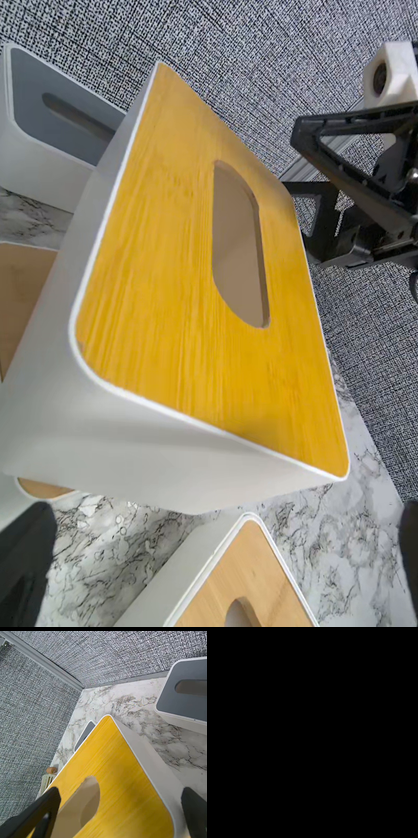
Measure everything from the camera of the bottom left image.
Q: How far is it, along the gripper's heading, from the fingertips to the yellow-lidded tissue box at (116,771)?
A) 2.7 cm B) 8.1 cm C) 1.6 cm D) 4.7 cm
A: A)
Q: How far is the yellow-lidded tissue box at (116,771) laterally from where the fingertips are?
A: Left by 0.5 cm
